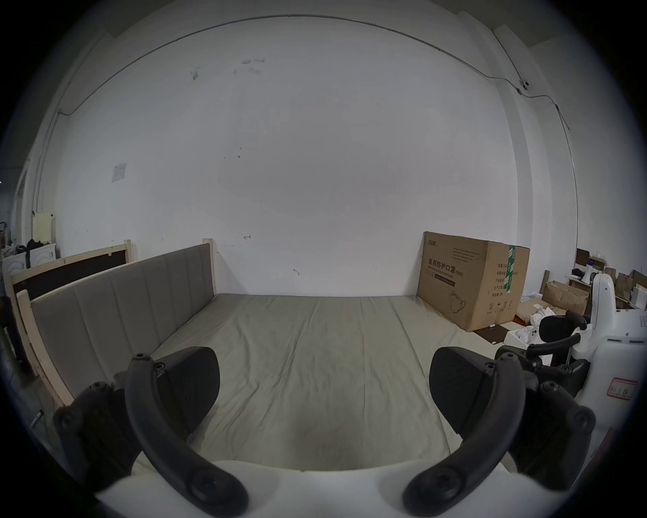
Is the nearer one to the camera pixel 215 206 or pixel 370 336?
pixel 370 336

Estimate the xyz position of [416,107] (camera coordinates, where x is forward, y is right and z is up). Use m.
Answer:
(1.080, 0.727, 1.202)

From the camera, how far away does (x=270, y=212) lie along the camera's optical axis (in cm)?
117.4

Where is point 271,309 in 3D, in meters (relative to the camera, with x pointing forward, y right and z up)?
(1.044, -0.296, -0.282)

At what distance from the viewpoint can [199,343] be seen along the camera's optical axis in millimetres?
639

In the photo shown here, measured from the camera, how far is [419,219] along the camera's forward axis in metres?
1.265

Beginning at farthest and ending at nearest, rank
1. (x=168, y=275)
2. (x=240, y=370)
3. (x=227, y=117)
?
1. (x=227, y=117)
2. (x=168, y=275)
3. (x=240, y=370)

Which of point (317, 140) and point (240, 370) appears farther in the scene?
point (317, 140)

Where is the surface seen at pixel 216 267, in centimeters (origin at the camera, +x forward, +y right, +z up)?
(120.2, -74.8, -5.7)

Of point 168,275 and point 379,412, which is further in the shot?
point 168,275

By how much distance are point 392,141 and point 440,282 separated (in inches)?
40.28

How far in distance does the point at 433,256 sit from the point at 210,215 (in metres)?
1.552

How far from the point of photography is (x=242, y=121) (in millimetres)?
1024

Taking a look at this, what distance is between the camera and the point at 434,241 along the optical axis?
119.1 centimetres

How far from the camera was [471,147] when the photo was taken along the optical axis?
116.4 centimetres

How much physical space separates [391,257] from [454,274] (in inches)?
17.95

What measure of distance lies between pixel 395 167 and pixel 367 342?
1.125 m

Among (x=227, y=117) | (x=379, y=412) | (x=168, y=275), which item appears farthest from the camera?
(x=227, y=117)

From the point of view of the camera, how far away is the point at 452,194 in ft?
4.072

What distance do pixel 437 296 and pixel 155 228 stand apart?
210.3cm

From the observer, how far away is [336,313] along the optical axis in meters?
1.041

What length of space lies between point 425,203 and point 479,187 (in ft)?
2.191

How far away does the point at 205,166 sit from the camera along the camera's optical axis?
1.063m
